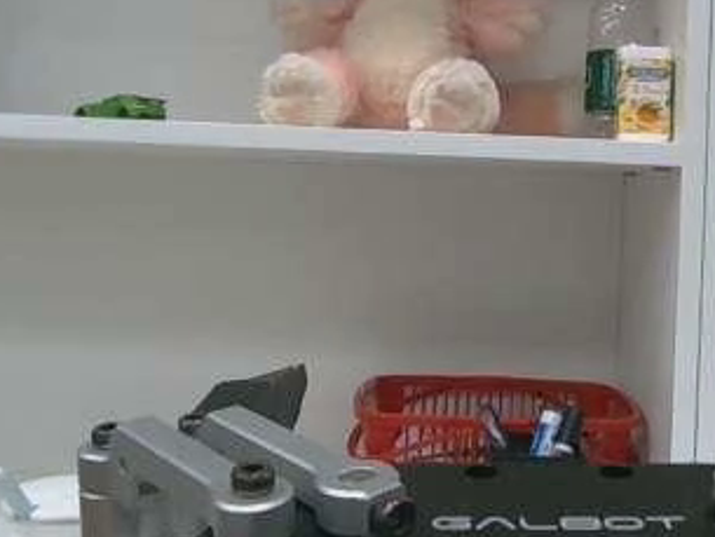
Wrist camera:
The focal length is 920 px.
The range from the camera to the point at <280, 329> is 0.958 m.
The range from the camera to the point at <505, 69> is 0.913 m.
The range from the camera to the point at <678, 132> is 0.692 m.
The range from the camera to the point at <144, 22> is 0.949 m.
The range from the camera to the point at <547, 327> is 0.930 m.
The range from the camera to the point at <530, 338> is 0.933 m.
